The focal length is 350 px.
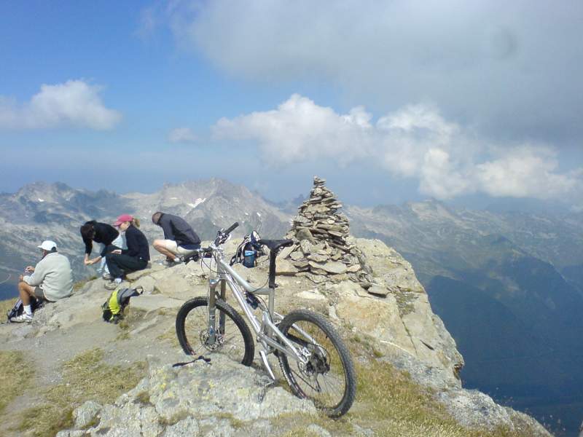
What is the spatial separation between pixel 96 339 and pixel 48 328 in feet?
10.4

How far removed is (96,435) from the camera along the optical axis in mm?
5887

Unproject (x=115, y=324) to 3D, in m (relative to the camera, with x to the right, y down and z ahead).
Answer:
(-6.57, 3.96, 12.91)

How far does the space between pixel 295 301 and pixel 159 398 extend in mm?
9247

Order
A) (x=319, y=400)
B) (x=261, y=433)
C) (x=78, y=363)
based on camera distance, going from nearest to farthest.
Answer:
(x=261, y=433)
(x=319, y=400)
(x=78, y=363)

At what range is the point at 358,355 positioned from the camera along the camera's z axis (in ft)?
35.2

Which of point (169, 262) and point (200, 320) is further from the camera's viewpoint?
point (169, 262)

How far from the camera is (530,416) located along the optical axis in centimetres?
907

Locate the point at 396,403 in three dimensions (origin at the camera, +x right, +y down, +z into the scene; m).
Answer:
(2.40, 4.26, 7.95)

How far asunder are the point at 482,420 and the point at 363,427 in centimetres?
344

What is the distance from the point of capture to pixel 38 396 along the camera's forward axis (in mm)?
8992

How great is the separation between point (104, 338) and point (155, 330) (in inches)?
85.2

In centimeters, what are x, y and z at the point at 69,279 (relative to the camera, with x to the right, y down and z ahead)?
(-1003, 275, 1563)

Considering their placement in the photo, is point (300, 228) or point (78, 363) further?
point (300, 228)

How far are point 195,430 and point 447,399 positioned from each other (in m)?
6.51

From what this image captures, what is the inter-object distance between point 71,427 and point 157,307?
20.6 feet

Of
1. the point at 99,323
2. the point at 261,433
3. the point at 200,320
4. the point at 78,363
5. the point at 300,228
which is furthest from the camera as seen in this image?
the point at 300,228

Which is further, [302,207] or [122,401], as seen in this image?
[302,207]

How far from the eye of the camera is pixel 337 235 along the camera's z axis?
2209 centimetres

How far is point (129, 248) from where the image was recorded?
16891 millimetres

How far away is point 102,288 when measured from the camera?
16438mm

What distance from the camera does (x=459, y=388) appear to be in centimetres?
962

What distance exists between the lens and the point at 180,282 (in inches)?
622
